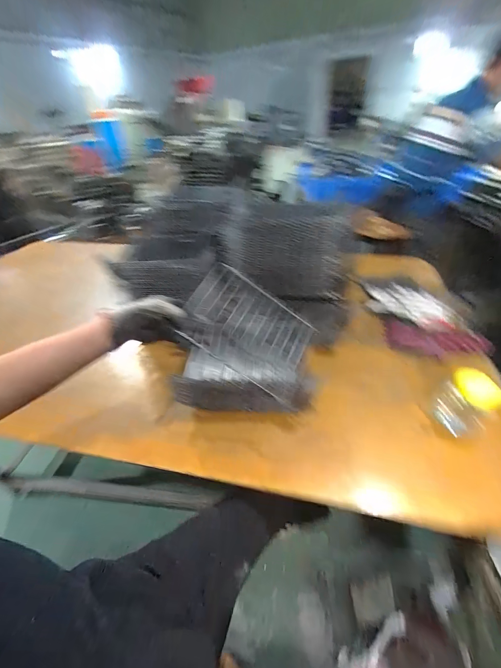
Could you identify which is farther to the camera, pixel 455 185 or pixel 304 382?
pixel 455 185

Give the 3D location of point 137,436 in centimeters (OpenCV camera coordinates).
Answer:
(-24.0, 21.6, 60.2)

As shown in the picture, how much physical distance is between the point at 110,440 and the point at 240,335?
35.5cm

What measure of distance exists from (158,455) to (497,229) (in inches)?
78.50

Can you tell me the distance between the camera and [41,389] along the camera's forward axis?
0.40 meters

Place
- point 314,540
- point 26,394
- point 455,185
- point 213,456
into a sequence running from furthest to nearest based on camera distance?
point 455,185, point 314,540, point 213,456, point 26,394

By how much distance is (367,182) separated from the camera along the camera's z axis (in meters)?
1.92

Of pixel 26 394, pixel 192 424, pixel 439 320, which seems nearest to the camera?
pixel 26 394

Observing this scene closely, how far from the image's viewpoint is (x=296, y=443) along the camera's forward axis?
0.58 m

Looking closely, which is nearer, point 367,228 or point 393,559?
point 393,559

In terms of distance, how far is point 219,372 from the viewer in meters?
0.54

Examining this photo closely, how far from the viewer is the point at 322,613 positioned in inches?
34.09

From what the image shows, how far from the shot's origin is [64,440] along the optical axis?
589 millimetres

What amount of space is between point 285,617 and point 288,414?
735mm

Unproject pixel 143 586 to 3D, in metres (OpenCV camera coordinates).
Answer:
(-0.131, 0.311, 0.352)

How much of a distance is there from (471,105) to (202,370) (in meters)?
2.04

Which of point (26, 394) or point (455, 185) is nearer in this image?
point (26, 394)

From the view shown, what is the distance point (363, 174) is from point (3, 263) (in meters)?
2.50

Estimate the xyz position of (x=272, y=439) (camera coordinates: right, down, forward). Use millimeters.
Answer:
(46, 217, 589)

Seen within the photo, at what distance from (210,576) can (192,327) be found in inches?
15.07

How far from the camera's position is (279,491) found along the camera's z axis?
504mm

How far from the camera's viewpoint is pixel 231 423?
614 millimetres

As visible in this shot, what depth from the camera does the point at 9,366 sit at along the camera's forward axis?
36.0cm
